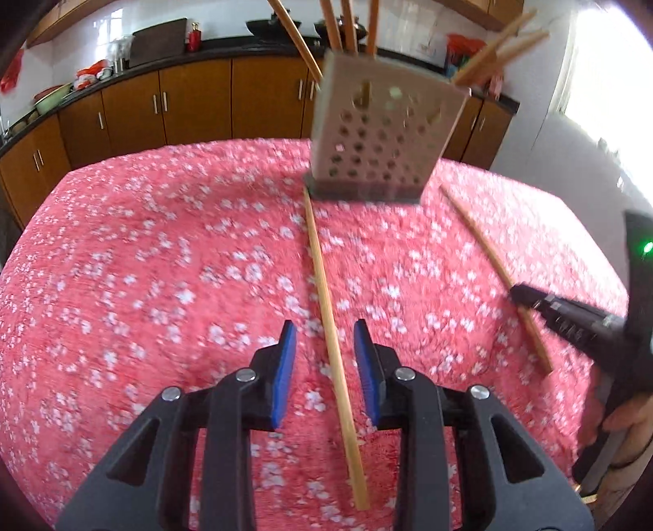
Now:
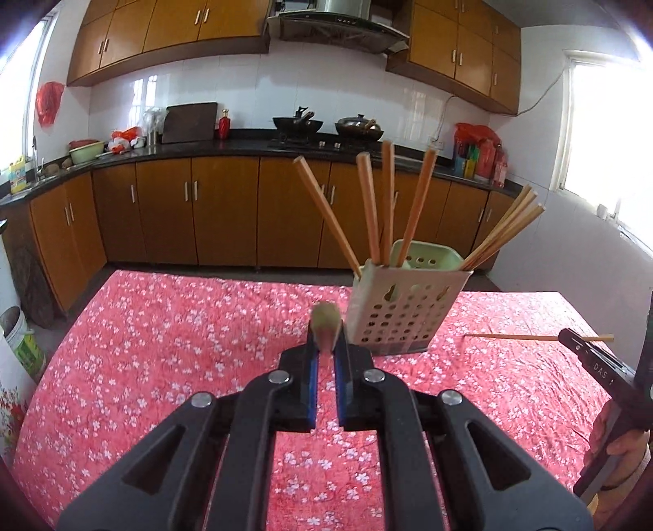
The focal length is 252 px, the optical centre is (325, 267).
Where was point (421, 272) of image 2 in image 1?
[402, 72]
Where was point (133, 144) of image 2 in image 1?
[99, 76]
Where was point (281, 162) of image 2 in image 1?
[256, 61]
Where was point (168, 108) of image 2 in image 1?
[134, 34]
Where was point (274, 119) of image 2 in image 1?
[248, 24]
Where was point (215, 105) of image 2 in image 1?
[184, 21]
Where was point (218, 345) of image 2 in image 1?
[151, 202]
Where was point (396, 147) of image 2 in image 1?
[383, 51]
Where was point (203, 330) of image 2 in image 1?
[139, 192]
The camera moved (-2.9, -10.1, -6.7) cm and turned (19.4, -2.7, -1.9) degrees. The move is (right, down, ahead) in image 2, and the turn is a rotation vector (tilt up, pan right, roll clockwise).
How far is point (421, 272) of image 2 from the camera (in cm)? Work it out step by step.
Match in image 1: (402, 72)
Lens distortion: too large to triangulate
Depth by eye ≈ 25.1 cm
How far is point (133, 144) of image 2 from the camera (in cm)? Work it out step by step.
Match in image 1: (99, 76)
Lens distortion: too large to triangulate
Depth by eye ≈ 130.1 cm
